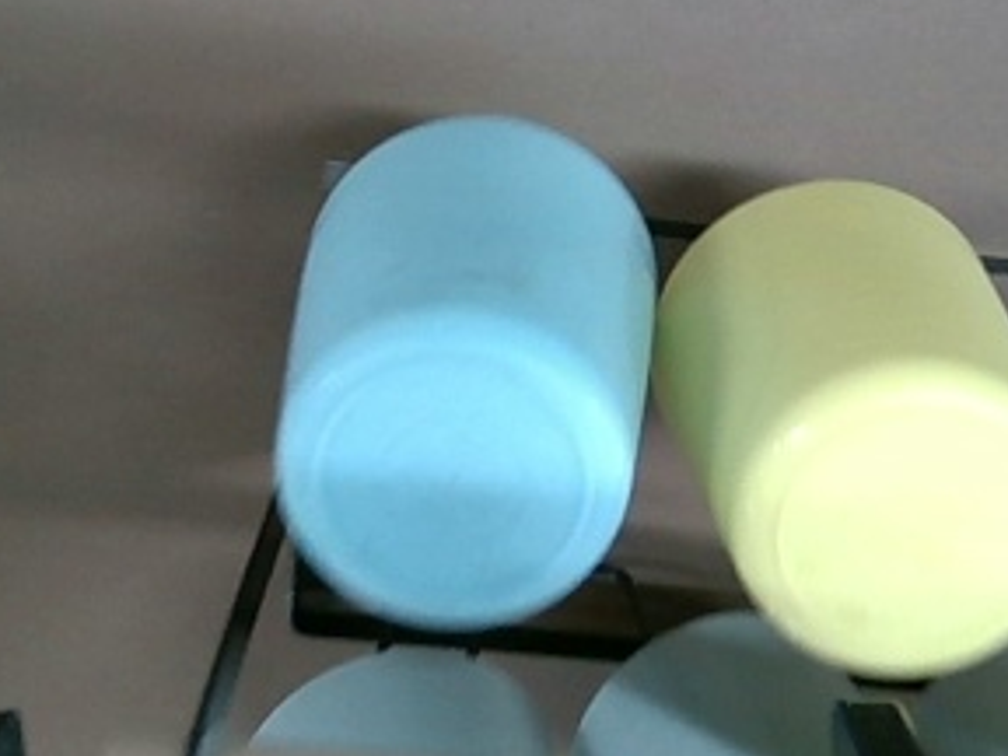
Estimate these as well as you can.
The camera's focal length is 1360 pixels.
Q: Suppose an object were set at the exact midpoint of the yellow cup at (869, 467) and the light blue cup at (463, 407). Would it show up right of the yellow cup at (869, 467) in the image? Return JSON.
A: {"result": "no"}
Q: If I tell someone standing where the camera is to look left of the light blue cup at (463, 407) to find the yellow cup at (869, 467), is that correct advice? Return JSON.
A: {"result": "no"}
